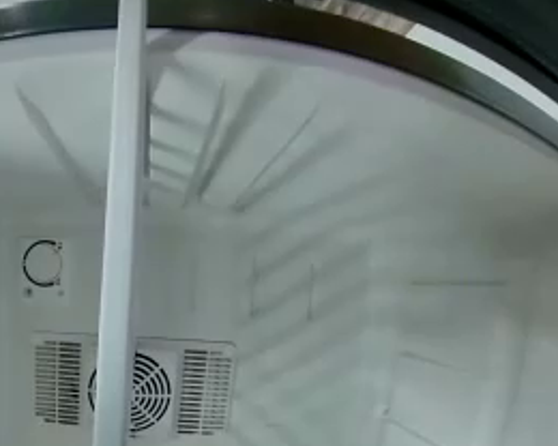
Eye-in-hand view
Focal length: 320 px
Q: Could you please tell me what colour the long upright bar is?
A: The long upright bar is white.
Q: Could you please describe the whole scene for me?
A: The view shows a pale interior that looks like the inside of an appliance, with a long bar crossing the left side. A panel with a circular grille and slotted sections is at the lower left, and striped shadows fall across the walls. A dark curved edge runs along the top.
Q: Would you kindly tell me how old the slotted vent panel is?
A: I can't tell the age of the vent panel from a photo.
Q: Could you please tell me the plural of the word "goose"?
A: Geese
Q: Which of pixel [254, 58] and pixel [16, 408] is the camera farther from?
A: Pixel [16, 408]
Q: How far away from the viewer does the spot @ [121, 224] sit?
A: 91 mm
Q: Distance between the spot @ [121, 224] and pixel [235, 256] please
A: 231 mm
